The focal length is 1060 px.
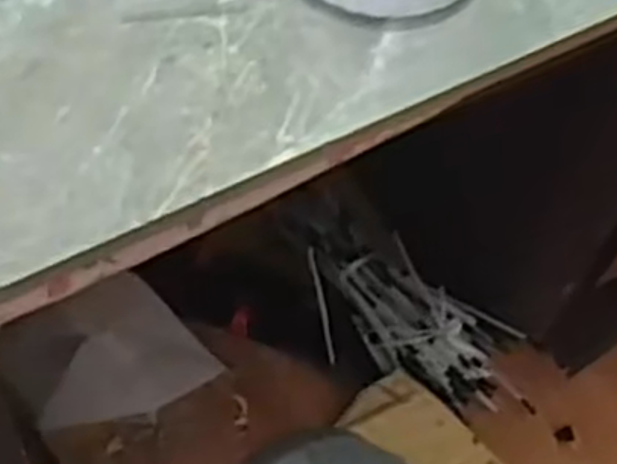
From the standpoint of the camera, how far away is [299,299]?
1235 mm

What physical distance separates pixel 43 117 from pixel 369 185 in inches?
35.92

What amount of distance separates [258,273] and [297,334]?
104mm

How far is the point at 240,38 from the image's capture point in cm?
43.5

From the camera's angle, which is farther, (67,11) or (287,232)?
(287,232)

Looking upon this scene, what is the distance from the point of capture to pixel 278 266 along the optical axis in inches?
50.33

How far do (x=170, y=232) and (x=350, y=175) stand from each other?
91.3 cm

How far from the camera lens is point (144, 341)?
115.8 cm

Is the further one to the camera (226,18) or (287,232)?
(287,232)

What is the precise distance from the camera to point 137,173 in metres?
0.394

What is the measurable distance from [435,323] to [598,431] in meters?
0.231

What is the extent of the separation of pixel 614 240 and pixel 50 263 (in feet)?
2.125

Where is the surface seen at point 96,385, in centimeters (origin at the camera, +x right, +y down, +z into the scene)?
(-23.7, 17.1, 115.1)

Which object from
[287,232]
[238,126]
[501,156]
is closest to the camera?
[238,126]

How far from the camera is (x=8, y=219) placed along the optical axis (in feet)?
1.236

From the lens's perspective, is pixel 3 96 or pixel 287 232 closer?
pixel 3 96

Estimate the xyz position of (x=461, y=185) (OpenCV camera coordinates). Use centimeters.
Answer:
(15.0, -4.4, 108.7)

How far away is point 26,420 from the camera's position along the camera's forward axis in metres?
1.119

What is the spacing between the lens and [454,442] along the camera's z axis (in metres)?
1.179

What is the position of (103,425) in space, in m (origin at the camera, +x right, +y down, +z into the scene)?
(-0.236, 0.223, 1.189)

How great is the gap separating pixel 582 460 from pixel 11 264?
0.987 m

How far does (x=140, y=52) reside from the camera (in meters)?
0.428

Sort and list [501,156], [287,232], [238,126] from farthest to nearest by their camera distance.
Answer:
1. [287,232]
2. [501,156]
3. [238,126]
